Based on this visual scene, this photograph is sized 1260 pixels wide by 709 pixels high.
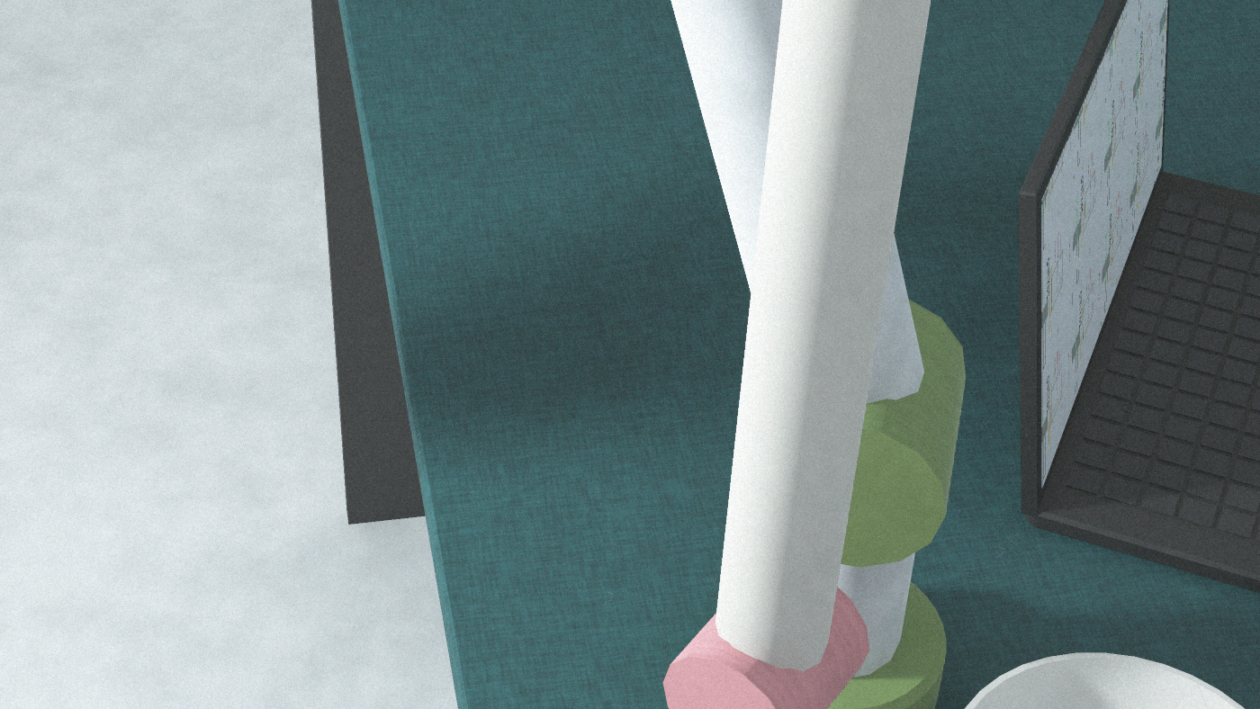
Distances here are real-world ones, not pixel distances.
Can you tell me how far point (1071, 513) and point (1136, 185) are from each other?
0.226 meters

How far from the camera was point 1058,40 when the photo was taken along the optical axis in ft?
4.735

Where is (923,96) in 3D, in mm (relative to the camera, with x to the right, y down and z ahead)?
(183, -160, 1390)

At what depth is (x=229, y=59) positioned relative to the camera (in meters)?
2.615

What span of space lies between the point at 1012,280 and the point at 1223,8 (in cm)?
34.1

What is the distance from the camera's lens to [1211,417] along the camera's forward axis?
45.51 inches

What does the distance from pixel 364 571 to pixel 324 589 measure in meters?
0.041

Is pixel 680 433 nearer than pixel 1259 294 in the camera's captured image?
Yes

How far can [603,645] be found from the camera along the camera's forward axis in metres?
1.042

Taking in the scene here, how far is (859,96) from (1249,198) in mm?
745

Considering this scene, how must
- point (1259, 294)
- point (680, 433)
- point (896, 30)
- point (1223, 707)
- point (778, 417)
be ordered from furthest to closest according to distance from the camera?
point (1259, 294)
point (680, 433)
point (1223, 707)
point (778, 417)
point (896, 30)

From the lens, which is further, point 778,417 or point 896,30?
point 778,417

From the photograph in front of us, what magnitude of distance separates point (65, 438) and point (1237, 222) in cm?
123.3

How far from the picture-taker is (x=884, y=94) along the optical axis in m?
0.621

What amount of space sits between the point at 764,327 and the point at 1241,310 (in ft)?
2.003

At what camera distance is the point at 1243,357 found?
3.914ft

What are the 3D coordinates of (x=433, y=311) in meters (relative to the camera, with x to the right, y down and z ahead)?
(-0.107, -0.023, 1.219)

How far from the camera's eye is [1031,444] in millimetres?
1075

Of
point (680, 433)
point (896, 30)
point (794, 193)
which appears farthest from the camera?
point (680, 433)

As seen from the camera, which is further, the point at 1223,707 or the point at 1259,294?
the point at 1259,294

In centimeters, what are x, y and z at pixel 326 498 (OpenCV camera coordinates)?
(-28.2, 13.4, 207.8)

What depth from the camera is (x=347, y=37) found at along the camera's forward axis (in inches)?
56.10

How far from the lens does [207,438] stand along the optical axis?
83.98 inches
